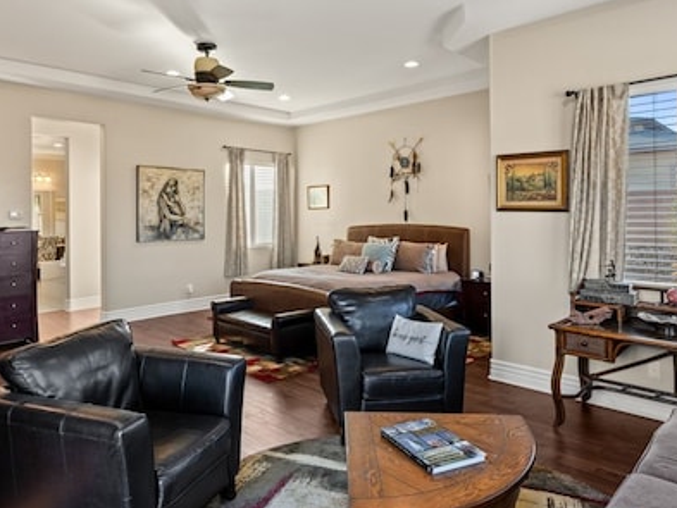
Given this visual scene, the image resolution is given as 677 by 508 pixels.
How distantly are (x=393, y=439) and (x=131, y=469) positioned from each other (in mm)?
1008

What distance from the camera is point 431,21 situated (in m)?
4.31

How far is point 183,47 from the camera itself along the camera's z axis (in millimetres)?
4745

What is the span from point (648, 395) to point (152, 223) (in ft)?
19.6

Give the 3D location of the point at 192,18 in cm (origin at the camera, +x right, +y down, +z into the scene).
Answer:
(-124, -200, 402)

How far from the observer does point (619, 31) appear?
3.64m

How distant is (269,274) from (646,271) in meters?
3.98

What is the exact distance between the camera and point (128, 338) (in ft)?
8.69

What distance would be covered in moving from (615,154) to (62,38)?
486 centimetres

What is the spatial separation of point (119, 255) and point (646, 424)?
19.7 ft

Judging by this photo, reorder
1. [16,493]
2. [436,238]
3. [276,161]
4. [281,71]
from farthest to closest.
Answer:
1. [276,161]
2. [436,238]
3. [281,71]
4. [16,493]

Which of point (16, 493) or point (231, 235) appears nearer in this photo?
point (16, 493)

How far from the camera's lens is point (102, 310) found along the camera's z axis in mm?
6651

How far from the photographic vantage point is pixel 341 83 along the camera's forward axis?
6.40 meters

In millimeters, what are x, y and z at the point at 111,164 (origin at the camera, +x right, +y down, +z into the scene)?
(-3039, -1202, 6435)

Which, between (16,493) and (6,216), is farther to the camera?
(6,216)

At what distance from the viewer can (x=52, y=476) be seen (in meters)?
1.87

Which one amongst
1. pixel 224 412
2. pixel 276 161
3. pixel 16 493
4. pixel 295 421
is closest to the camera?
pixel 16 493

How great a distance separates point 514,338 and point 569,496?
180 centimetres

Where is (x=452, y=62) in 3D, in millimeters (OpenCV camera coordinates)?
(1284, -2190, 5613)

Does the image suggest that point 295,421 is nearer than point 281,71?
Yes

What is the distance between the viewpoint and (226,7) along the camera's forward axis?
12.6ft

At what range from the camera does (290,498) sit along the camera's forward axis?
257 centimetres
